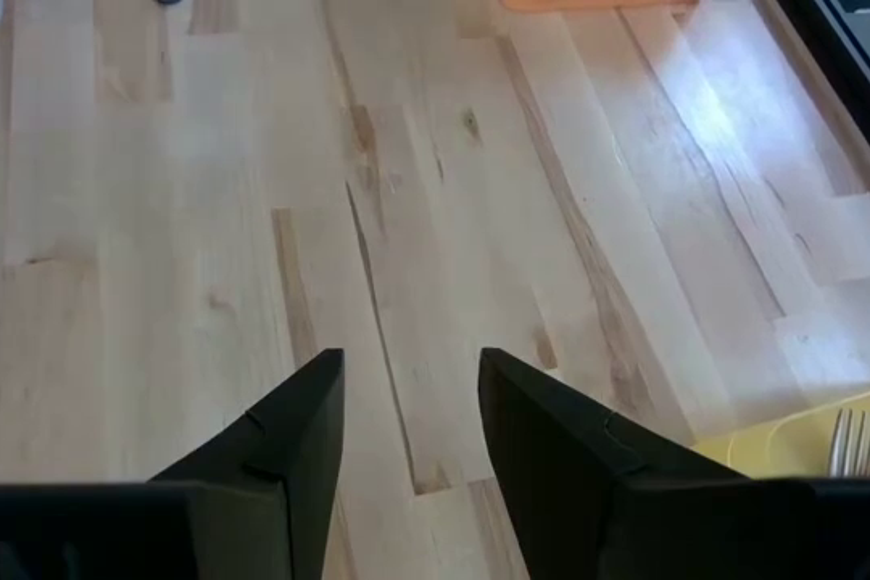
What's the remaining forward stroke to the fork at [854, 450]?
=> Around 5 inches forward.
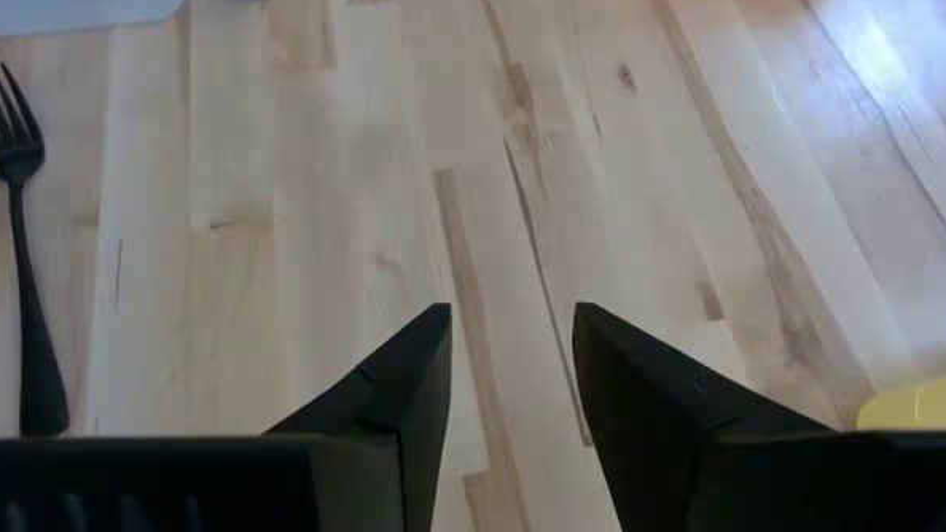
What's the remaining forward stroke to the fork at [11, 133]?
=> Around 8 inches forward.
